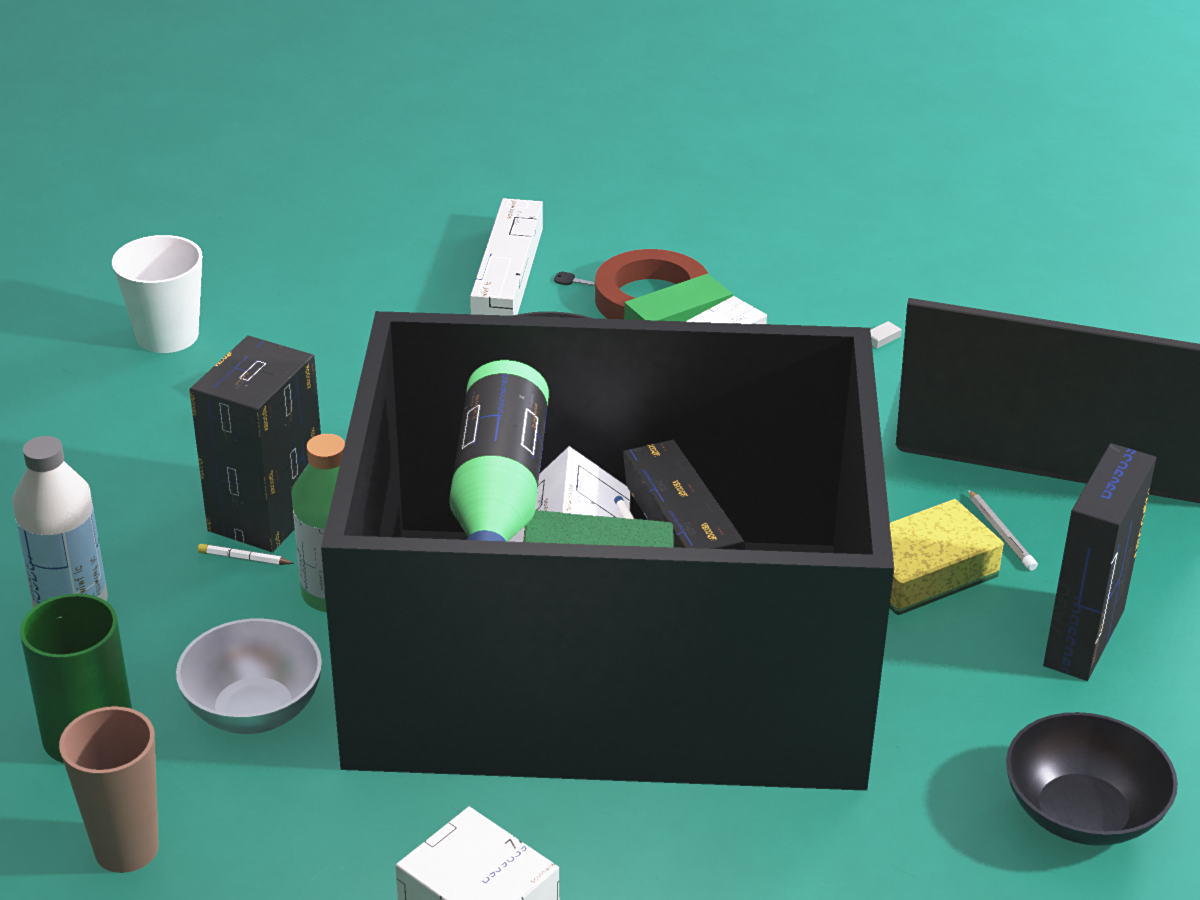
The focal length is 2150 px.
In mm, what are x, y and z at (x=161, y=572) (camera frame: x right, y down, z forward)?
(-371, 104, 1822)

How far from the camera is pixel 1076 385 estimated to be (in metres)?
1.84

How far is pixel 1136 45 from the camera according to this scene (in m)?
2.63

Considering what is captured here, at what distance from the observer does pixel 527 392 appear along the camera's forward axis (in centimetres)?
166.0

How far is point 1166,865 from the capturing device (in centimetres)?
157.2

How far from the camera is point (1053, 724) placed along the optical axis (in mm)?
1637

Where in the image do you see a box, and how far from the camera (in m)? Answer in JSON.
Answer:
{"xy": [254, 439], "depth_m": 1.773}

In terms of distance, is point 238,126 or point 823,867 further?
point 238,126

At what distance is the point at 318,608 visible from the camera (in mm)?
1784

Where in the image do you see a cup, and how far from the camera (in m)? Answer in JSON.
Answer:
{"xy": [118, 791], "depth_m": 1.497}

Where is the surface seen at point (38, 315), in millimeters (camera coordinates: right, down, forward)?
(-556, -133, 2132)

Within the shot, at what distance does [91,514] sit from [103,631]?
0.13 m

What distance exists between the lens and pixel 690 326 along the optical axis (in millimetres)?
1733

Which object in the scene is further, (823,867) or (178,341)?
(178,341)

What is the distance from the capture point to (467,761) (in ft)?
5.34

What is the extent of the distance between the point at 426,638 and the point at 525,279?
695 mm

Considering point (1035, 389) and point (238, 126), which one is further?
point (238, 126)

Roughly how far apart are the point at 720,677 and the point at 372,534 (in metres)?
0.30

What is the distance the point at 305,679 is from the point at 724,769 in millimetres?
339
